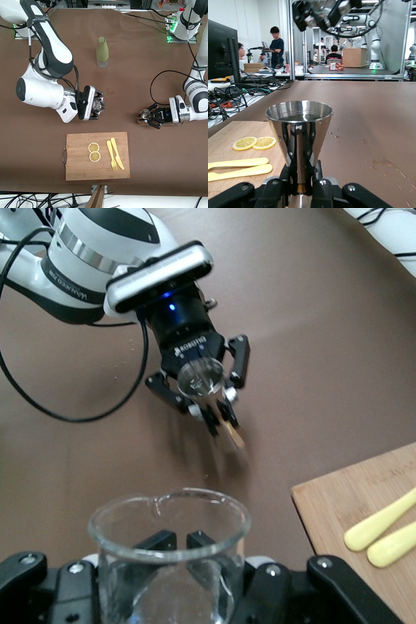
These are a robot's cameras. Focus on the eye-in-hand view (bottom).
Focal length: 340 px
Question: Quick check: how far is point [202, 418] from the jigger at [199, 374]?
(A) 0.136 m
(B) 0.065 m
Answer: (B)

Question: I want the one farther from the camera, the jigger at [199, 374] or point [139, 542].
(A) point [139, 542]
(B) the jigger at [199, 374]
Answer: (B)

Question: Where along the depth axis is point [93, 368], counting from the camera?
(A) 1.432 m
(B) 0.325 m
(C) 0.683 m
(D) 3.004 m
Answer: (C)

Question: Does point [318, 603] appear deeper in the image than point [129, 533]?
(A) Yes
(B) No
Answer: (B)

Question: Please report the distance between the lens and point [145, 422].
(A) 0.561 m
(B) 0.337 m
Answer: (A)

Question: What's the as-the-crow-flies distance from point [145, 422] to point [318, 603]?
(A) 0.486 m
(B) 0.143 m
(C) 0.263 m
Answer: (A)

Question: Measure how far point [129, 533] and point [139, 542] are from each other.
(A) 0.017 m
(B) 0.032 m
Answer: (A)

